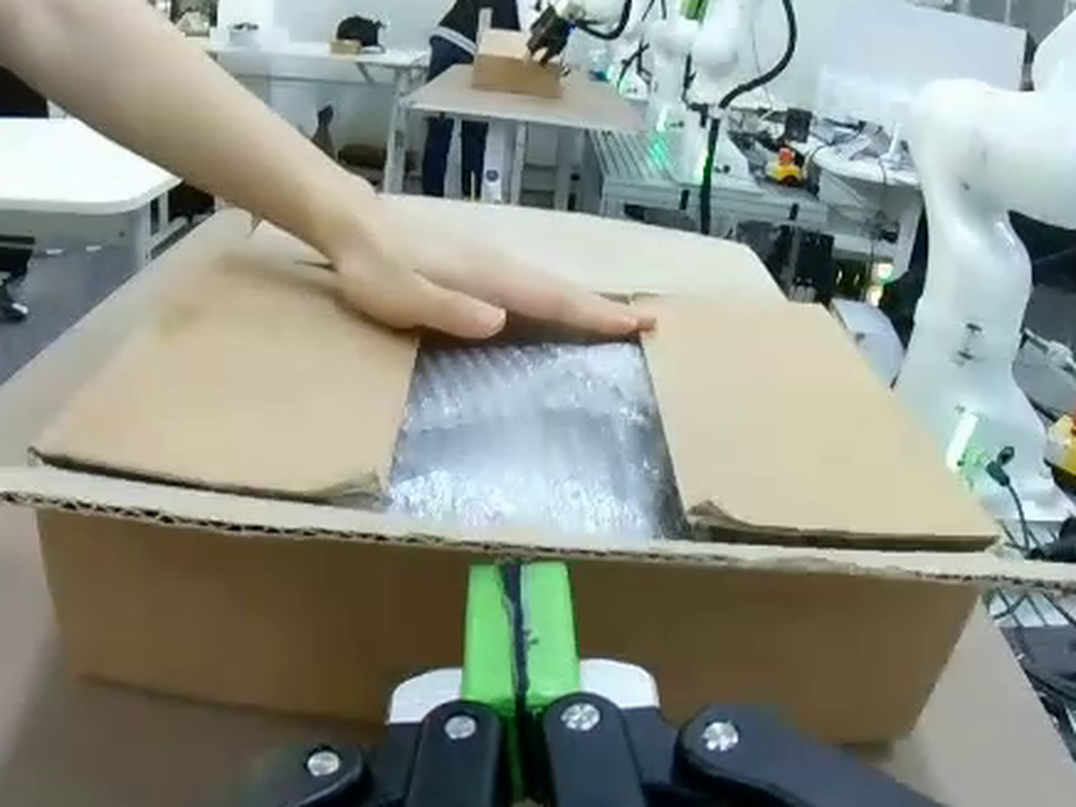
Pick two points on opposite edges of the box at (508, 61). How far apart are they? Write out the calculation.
True span ≈ 24.3 cm
Edge pixels: (477, 58), (560, 68)
Apparent span = √((560 - 477)² + (68 - 58)²) = 84 px
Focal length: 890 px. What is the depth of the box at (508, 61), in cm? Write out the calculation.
Depth = focal length × true span / apparent span = 890 × 24.3 / 84 = 257.5 cm
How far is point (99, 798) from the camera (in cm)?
27.0
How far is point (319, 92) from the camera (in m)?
4.41
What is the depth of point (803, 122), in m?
2.68
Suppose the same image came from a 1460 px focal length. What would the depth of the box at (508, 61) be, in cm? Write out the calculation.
Depth = focal length × true span / apparent span = 1460 × 24.3 / 84 = 422.4 cm
